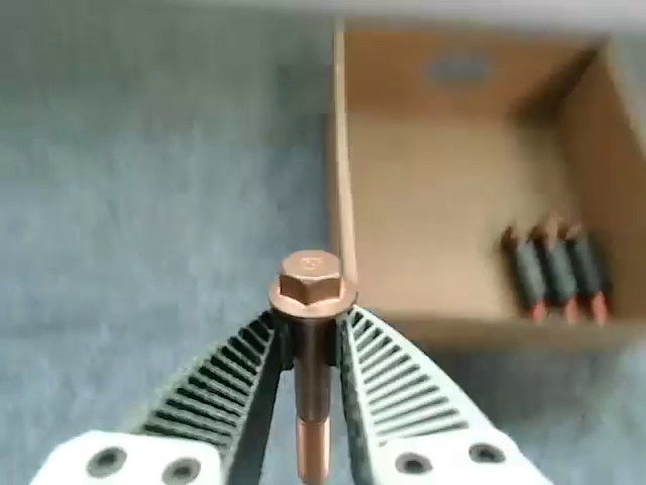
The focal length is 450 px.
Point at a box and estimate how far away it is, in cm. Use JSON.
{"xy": [469, 131], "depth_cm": 33.1}
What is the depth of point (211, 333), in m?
0.26
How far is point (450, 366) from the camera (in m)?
0.26
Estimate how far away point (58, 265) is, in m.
0.27
